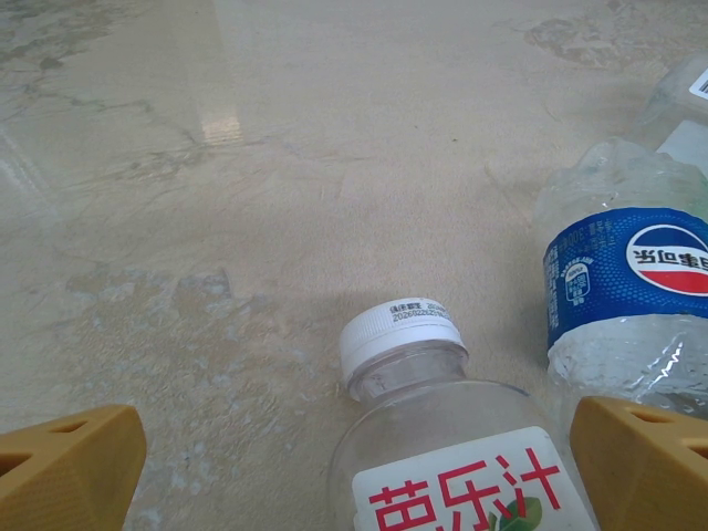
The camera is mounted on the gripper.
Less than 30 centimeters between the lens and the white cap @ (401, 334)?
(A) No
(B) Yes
B
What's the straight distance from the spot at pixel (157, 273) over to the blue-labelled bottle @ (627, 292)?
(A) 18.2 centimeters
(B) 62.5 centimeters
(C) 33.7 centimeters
A
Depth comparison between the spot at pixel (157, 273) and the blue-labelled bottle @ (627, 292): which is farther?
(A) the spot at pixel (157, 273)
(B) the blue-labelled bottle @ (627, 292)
A
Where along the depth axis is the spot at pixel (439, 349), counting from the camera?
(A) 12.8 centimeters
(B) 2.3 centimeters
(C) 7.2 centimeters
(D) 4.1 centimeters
A
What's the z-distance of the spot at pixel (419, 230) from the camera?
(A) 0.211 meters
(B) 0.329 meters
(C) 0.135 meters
A
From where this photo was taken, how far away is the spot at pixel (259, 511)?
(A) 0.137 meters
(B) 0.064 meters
A
